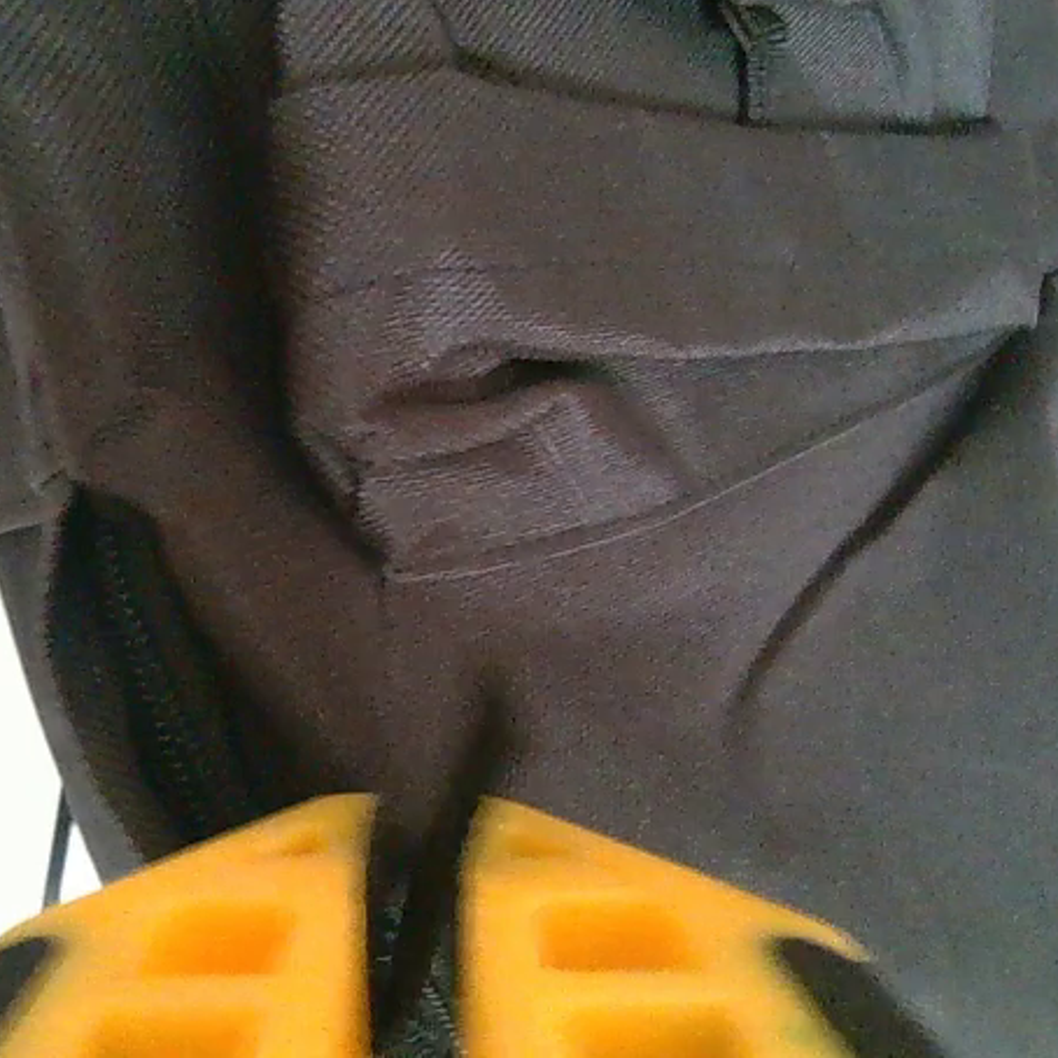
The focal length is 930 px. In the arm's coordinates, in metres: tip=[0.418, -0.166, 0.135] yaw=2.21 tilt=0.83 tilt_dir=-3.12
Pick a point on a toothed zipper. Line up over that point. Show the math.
Toothed zipper: pixel (136, 660)
Spot straight below the gripper: (102, 752)
Gap right in the image ≈ -0.025 m (measured parallel to the ground, though from here the point appears right of the landing spot)
Gap up in the image ≈ 0.017 m
Image right, in the arm's axes = (cos(yaw), sin(yaw)) = (cos(2.21), sin(2.21)) = (-0.597, 0.803)
Image up, in the arm's axes = (-sin(yaw), cos(yaw)) = (-0.803, -0.597)
Move = gap right · image right + gap up · image up = -0.025 · (-0.597, 0.803) + 0.017 · (-0.803, -0.597) = (0.001, -0.030) m
New position = tip + move = (0.418, -0.166) + (0.001, -0.030) = (0.419, -0.196) m
Length of the move = √(0.001² + (-0.030)²) = 0.030 m
Lined up to begin with (within 0.02 m)? 0.030 ≥ 0.02, so no
